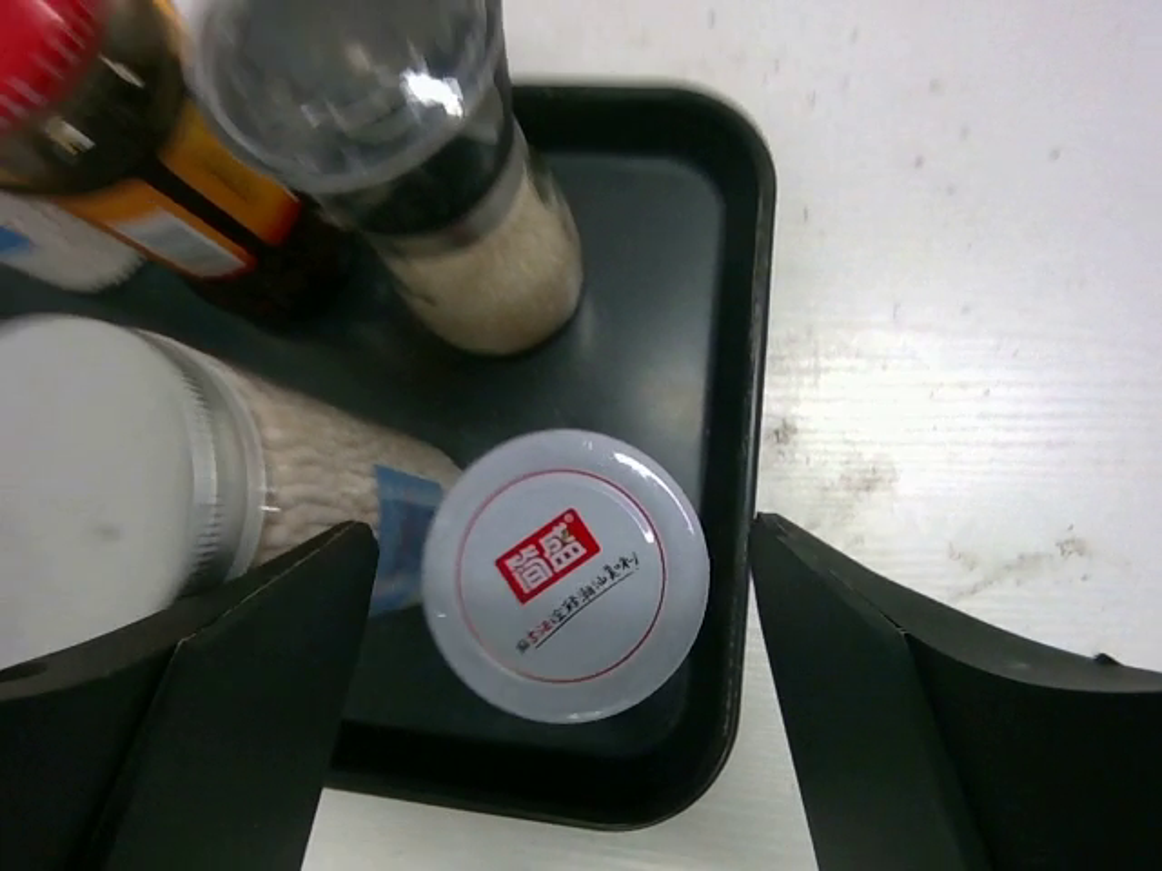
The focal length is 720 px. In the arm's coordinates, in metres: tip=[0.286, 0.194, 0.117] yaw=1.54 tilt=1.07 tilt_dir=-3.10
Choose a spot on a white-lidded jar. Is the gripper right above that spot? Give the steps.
White-lidded jar: at (567, 563)
Where the gripper would land: (562, 535)
Error right in the image ≈ 0.001 m
Error up in the image ≈ -0.006 m
Image right, in the arm's axes = (cos(yaw), sin(yaw)) = (cos(1.54), sin(1.54)) = (0.031, 1.000)
Image up, in the arm's axes = (-sin(yaw), cos(yaw)) = (-1.000, 0.031)
Move = error right * image right + error up * image up = 0.001 * (0.031, 1.000) + (-0.006) * (-1.000, 0.031) = (0.006, 0.001) m
Target = tip + move = (0.286, 0.194) + (0.006, 0.001) = (0.292, 0.195) m
Distance to move = sqrt(0.006^2 + 0.001^2) = 0.006 m
Lined up (within 0.02 m)? 0.006 < 0.02, so yes
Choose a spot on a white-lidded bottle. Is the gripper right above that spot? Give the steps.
White-lidded bottle: at (158, 470)
Where the gripper would land: (562, 535)
Error right in the image ≈ -0.052 m
Error up in the image ≈ 0.007 m
Image right, in the arm's axes = (cos(yaw), sin(yaw)) = (cos(1.54), sin(1.54)) = (0.031, 1.000)
Image up, in the arm's axes = (-sin(yaw), cos(yaw)) = (-1.000, 0.031)
Move = error right * image right + error up * image up = -0.052 * (0.031, 1.000) + 0.007 * (-1.000, 0.031) = (-0.009, -0.052) m
Target = tip + move = (0.286, 0.194) + (-0.009, -0.052) = (0.277, 0.142) m
Distance to move = sqrt((-0.009)^2 + (-0.052)^2) = 0.053 m
Lined up (within 0.02 m)? 0.053 >= 0.02, so no
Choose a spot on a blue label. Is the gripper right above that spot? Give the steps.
Blue label: at (409, 499)
Where the gripper would land: (562, 535)
Error right in the image ≈ -0.043 m
Error up in the image ≈ 0.012 m
Image right, in the arm's axes = (cos(yaw), sin(yaw)) = (cos(1.54), sin(1.54)) = (0.031, 1.000)
Image up, in the arm's axes = (-sin(yaw), cos(yaw)) = (-1.000, 0.031)
Move = error right * image right + error up * image up = -0.043 * (0.031, 1.000) + 0.012 * (-1.000, 0.031) = (-0.013, -0.043) m
Target = tip + move = (0.286, 0.194) + (-0.013, -0.043) = (0.273, 0.151) m
Distance to move = sqrt((-0.013)^2 + (-0.043)^2) = 0.045 m
Lined up (within 0.02 m)? 0.045 >= 0.02, so no
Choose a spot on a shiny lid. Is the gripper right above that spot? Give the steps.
Shiny lid: at (49, 37)
Where the gripper would land: (562, 535)
Error right in the image ≈ -0.096 m
Error up in the image ≈ 0.098 m
Image right, in the arm's axes = (cos(yaw), sin(yaw)) = (cos(1.54), sin(1.54)) = (0.031, 1.000)
Image up, in the arm's axes = (-sin(yaw), cos(yaw)) = (-1.000, 0.031)
Move = error right * image right + error up * image up = -0.096 * (0.031, 1.000) + 0.098 * (-1.000, 0.031) = (-0.101, -0.093) m
Target = tip + move = (0.286, 0.194) + (-0.101, -0.093) = (0.185, 0.101) m
Distance to move = sqrt((-0.101)^2 + (-0.093)^2) = 0.137 m
Lined up (within 0.02 m)? 0.137 >= 0.02, so no
